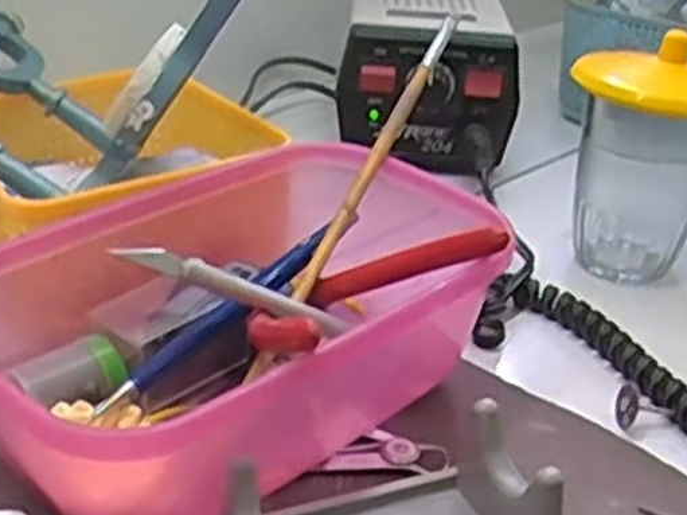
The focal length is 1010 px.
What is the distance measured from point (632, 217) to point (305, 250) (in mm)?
198

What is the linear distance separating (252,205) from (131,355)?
10.0 cm

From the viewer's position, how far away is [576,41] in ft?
2.241

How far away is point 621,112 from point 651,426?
0.147 m

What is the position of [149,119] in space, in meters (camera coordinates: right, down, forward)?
(-0.079, -0.056, 0.412)

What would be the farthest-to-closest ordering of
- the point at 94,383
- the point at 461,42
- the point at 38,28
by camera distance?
1. the point at 38,28
2. the point at 461,42
3. the point at 94,383

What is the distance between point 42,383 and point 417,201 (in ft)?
0.533

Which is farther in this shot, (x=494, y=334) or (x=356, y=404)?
(x=494, y=334)

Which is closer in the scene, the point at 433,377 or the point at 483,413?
the point at 483,413

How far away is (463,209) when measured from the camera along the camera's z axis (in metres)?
0.393

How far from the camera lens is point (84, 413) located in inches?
12.82

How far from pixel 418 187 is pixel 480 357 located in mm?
82

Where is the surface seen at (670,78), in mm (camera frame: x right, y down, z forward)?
(145, -79, 453)

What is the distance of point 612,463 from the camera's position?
364 mm

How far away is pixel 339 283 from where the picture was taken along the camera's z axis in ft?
1.244

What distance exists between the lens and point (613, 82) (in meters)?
0.455

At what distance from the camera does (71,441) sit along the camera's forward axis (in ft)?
0.868

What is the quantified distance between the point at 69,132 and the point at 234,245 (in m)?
0.113

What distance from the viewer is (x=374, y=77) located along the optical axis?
1.839 feet

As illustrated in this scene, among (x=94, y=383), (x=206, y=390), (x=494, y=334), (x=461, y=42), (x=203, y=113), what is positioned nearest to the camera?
(x=94, y=383)

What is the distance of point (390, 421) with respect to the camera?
380mm

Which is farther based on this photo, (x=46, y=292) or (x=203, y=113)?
(x=203, y=113)

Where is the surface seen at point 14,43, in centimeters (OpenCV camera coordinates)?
(-16.0, -10.4, 49.0)
